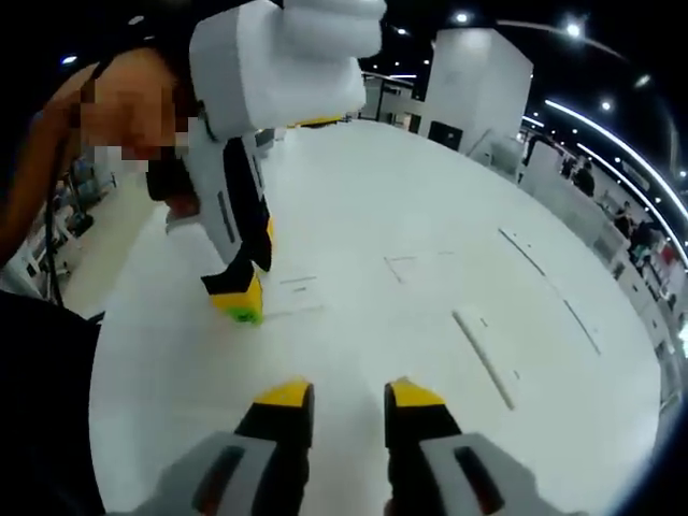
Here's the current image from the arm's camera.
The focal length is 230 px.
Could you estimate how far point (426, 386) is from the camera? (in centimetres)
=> 13.3 centimetres
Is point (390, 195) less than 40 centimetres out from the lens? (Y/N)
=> Y
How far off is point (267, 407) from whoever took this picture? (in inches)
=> 3.1 inches
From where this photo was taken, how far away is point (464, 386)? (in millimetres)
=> 132 millimetres
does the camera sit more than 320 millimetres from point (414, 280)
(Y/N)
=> N
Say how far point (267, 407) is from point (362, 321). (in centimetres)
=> 10.2 centimetres
